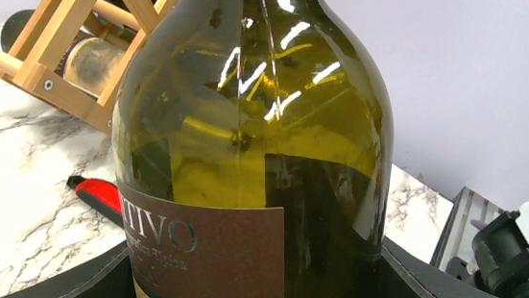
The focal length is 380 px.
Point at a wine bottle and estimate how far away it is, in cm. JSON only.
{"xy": [252, 115], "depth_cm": 7.3}
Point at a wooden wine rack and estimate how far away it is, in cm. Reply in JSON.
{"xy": [70, 5], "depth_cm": 26.8}
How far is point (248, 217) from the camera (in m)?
0.07
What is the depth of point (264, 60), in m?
0.07
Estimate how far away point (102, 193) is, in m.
0.39
